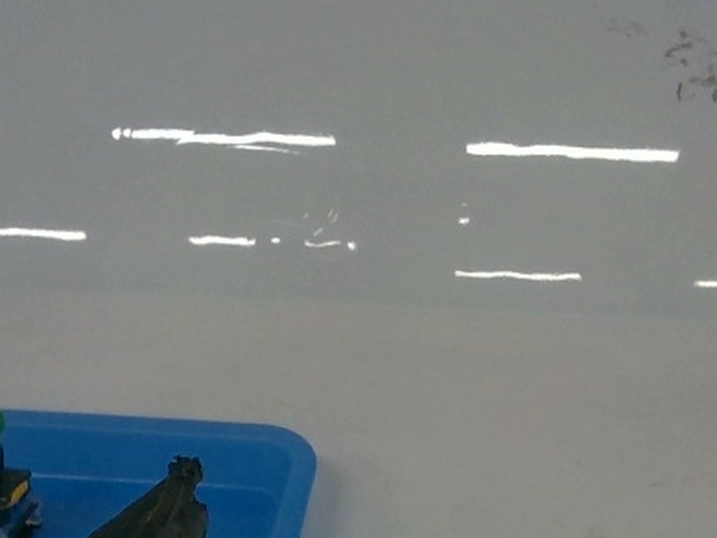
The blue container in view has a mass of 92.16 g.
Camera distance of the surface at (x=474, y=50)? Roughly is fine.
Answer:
Approx. 617 mm.
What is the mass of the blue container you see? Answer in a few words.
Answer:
92.16 g
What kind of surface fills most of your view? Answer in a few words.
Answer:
A glossy, pale grey surface
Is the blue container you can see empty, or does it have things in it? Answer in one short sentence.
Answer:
It has things in it.
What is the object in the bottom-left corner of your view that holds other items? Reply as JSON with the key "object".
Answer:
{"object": "blue plastic tray"}
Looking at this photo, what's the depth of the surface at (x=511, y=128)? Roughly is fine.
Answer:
Approx. 618 mm.
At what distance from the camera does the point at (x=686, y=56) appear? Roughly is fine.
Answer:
Approx. 605 mm.
